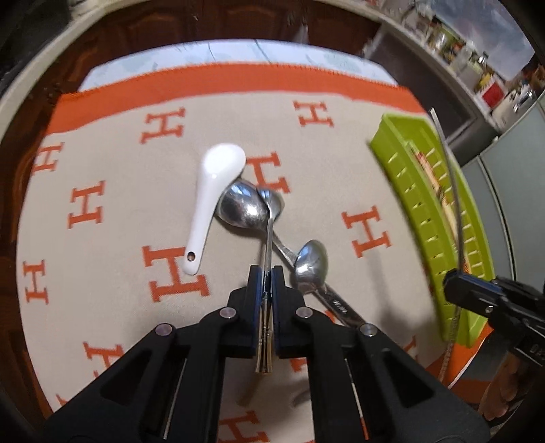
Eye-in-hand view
### When you look at this picture and think about how far things are from the camera, which would you say is nearer, the surface at 193,319 or the surface at 175,219?
The surface at 193,319

### Along the viewing direction, how far away is the surface at 344,125? Answer in centimeters. No need to be exact.
Approximately 24 centimeters

### At which pixel can you see a white ceramic soup spoon, and how far away, in centimeters? Don't guess: give 'absent' if it isn't shown.
213,201, 16 centimeters

